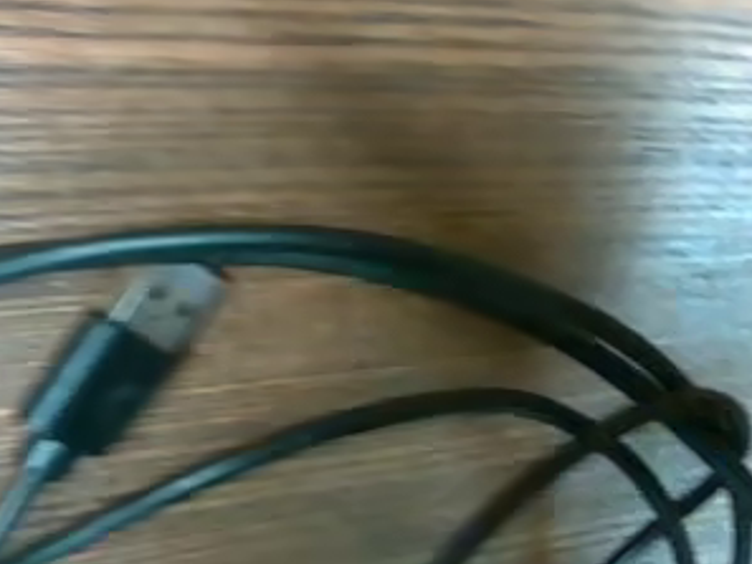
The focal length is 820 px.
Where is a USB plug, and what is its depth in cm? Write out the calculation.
Location: (125, 347)
Edge pixels: (50, 444), (191, 265)
Apparent span = sqrt((191 - 50)^2 + (444 - 265)^2) = 228 px
Real span: about 3.2 cm
Depth = focal length * real span / apparent span = 820 * 3.2 / 228 = 11.5 cm
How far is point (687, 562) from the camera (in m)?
0.165
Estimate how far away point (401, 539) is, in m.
0.139
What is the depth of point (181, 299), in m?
0.117
